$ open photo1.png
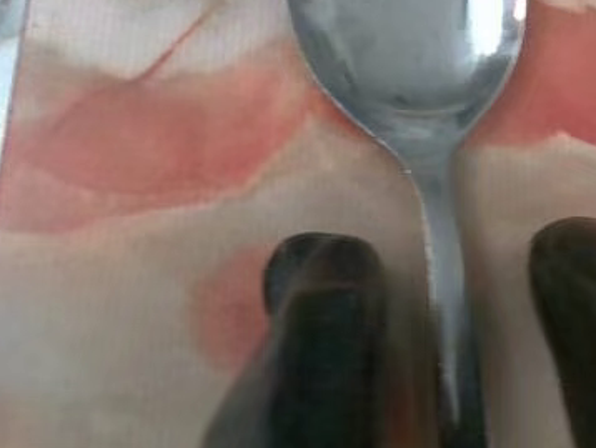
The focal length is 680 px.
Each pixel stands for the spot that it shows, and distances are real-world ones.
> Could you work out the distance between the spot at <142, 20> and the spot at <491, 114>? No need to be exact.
~6 cm
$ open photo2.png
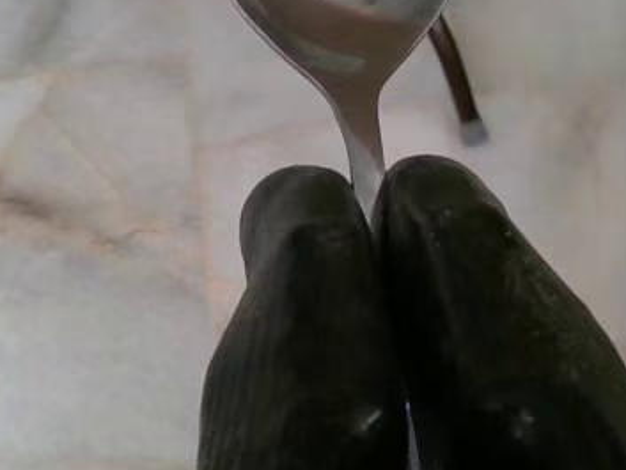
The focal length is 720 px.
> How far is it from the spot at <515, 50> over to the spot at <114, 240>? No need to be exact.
~50 cm
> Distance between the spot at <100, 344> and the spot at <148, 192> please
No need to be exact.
~16 cm
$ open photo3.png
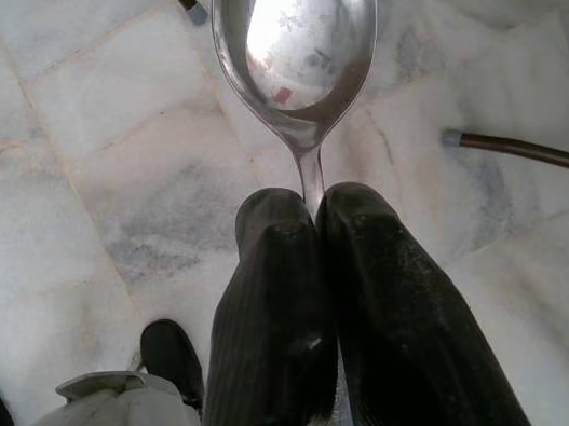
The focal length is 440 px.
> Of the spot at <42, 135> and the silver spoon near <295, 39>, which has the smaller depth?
the silver spoon near <295, 39>
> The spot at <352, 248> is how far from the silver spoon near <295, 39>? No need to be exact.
~6 cm
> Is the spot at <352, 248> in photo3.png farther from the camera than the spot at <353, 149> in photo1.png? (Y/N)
N
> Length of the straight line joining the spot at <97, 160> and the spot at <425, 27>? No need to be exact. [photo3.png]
~56 cm
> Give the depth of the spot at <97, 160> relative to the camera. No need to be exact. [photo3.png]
~64 cm
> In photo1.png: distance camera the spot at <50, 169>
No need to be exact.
~11 cm
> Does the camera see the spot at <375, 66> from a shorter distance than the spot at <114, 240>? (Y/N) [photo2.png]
Y
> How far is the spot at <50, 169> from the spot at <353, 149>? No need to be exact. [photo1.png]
~5 cm
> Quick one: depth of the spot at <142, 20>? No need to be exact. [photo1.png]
~12 cm
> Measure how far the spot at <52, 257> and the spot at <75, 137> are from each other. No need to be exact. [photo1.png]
~2 cm
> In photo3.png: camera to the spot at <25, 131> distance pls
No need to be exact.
~63 cm
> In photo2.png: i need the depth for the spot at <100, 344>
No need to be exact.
~69 cm
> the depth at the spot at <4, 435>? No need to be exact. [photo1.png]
~10 cm
